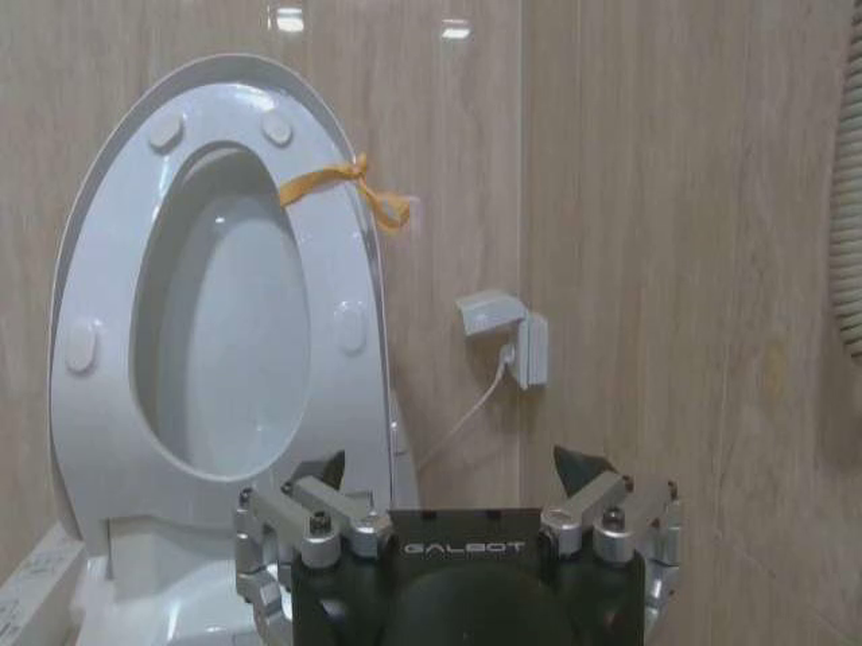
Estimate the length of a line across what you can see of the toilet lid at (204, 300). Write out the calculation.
True size ≈ 36.8 cm
Edges: (52, 313), (379, 286)
Size in pixels = √((379 - 52)² + (313 - 286)²) = 328 px
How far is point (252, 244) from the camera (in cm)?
57.1
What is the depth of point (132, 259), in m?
0.487
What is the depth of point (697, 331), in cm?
46.1
